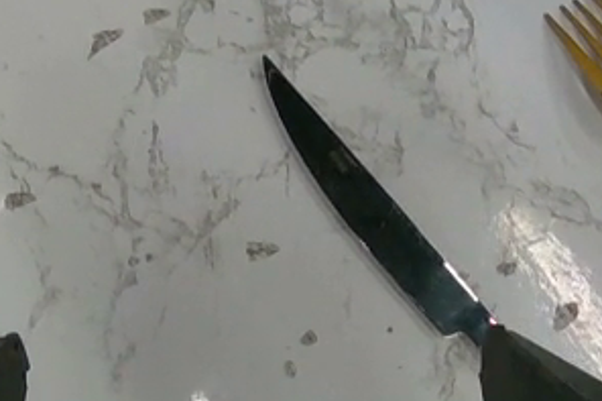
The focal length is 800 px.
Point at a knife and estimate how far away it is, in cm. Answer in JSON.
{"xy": [379, 218], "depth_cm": 26.7}
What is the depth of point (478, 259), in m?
0.269
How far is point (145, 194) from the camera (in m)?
0.274
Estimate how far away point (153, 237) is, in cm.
27.3
